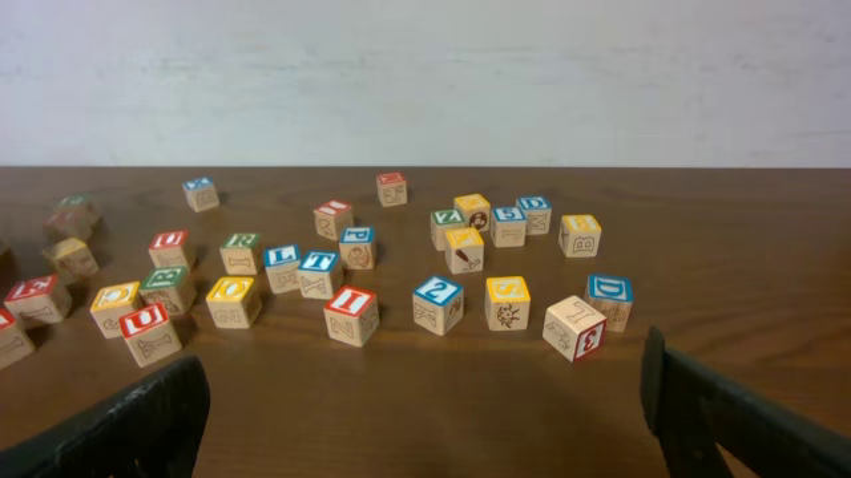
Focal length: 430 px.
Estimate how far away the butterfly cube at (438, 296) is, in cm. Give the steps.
True span: about 4.4 cm
Edge pixels: (438, 276), (438, 333)
Span in pixels = 333 - 276 = 57 px
Distance = focal length * true span / span in pixels = 430 * 4.4 / 57 = 33.2 cm
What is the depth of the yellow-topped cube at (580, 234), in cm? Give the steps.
True span: about 4.0 cm
Edge pixels: (580, 215), (580, 256)
Span in pixels = 256 - 215 = 41 px
Distance = focal length * true span / span in pixels = 430 * 4.0 / 41 = 42.0 cm
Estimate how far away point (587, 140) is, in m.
0.58
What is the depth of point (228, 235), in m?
0.48
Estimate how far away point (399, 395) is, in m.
0.29
